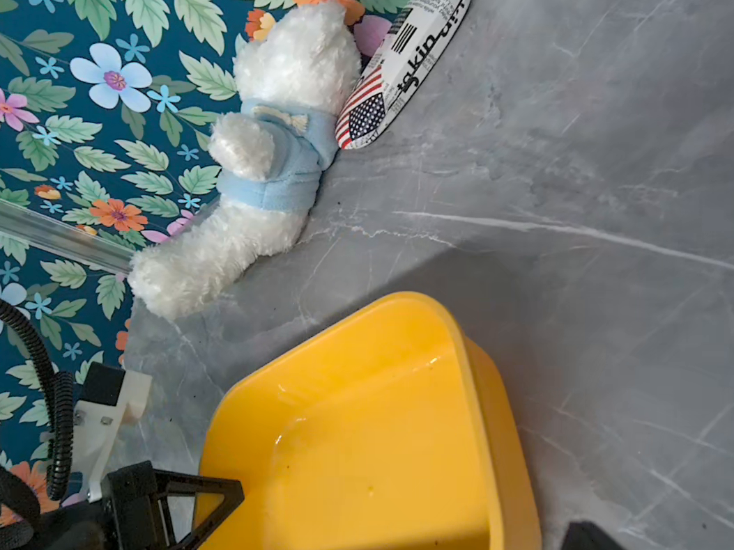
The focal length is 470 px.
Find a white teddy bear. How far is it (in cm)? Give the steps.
Location: (274, 145)
Endpoints: (181, 315), (339, 4)
Size in the image = √((339 - 181)² + (315 - 4)²) = 349 px
Actual size ≈ 28.0 cm
Distance = focal length · actual size / size in the image = 470 · 28.0 / 349 = 37.7 cm
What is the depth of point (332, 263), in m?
0.426
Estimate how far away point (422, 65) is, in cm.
39.3
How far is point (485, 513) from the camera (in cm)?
25.8
